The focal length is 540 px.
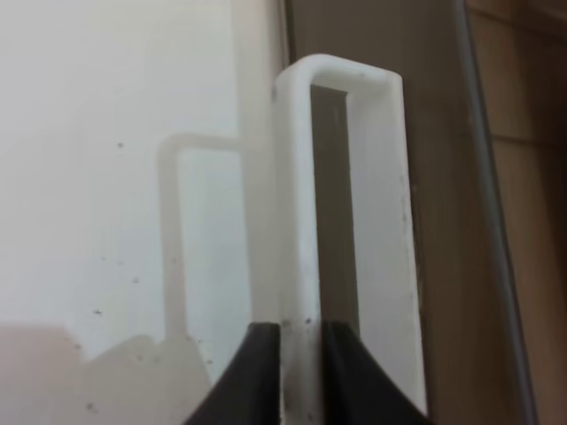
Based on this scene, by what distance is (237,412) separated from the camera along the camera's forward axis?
0.082m

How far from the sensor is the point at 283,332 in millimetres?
109

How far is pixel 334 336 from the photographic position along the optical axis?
0.352 feet

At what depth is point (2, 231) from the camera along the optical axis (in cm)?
14.4

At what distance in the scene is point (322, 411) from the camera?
10.6 centimetres

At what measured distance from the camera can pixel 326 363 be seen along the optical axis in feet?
0.342

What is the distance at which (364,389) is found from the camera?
0.289ft

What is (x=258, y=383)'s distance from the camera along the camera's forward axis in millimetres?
90

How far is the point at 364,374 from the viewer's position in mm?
92
